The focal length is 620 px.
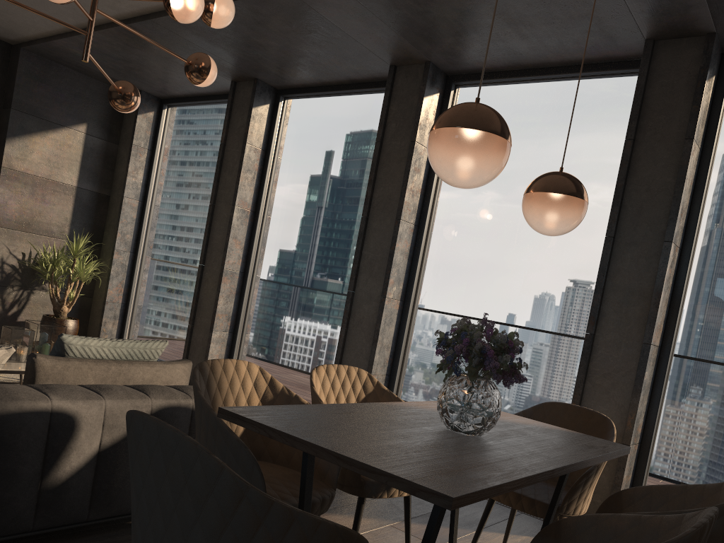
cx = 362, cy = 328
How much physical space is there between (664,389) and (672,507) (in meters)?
1.86

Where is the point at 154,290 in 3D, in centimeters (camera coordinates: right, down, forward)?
(-234, -43, 705)

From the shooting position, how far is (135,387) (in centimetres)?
272

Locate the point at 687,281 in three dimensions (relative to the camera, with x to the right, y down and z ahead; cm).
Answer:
(198, -29, 379)

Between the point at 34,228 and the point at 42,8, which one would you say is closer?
the point at 42,8

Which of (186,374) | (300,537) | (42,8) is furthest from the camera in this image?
(42,8)

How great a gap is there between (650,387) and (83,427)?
315cm

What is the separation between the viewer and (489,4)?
12.1 feet

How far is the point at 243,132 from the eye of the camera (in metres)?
5.94

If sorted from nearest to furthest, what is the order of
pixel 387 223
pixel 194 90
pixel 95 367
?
pixel 95 367 → pixel 387 223 → pixel 194 90

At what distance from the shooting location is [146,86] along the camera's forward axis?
681 cm

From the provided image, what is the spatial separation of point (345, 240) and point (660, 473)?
3034 millimetres

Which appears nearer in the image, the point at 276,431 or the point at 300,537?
the point at 300,537

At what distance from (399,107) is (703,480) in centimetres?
335

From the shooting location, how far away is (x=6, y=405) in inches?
84.9

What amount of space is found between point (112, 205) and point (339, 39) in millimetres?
3827

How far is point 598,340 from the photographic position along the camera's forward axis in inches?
150

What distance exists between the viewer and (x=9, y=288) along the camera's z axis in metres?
6.57

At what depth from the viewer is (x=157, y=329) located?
696 cm

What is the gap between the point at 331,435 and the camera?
5.49 feet

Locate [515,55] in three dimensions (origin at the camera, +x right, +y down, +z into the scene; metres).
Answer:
(1.06, -1.89, 4.32)

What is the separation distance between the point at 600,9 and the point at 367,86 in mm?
2273

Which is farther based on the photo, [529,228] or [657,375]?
[529,228]
